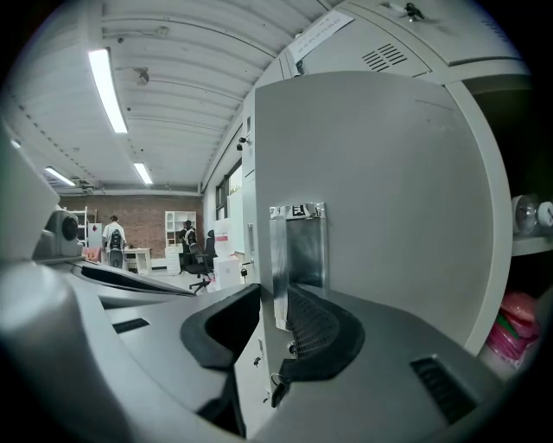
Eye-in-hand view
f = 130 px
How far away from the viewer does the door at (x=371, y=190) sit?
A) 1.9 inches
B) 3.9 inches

B

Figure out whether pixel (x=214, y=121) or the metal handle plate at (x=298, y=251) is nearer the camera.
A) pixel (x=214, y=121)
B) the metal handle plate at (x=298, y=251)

B

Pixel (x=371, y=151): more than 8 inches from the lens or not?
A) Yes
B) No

B

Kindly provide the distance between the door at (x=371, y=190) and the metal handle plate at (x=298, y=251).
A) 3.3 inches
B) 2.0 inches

A

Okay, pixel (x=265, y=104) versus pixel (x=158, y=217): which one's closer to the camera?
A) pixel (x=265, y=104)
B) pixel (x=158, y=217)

A

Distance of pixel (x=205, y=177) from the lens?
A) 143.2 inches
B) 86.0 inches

A

